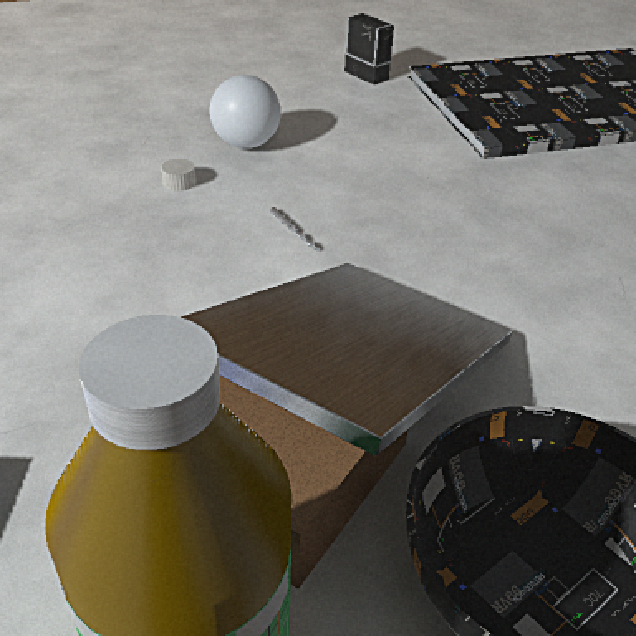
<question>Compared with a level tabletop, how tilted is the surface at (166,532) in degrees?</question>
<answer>61</answer>
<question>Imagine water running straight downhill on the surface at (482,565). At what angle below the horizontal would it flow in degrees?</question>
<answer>0</answer>
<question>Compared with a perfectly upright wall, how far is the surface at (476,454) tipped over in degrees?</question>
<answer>23</answer>
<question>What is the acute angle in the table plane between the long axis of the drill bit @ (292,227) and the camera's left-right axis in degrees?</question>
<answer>56</answer>
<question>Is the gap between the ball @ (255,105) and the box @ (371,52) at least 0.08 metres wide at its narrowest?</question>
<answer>Yes</answer>
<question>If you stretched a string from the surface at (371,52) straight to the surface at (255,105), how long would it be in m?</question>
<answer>0.18</answer>
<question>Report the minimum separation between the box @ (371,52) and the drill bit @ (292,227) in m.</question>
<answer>0.24</answer>
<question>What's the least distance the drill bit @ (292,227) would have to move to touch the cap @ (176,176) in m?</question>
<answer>0.07</answer>
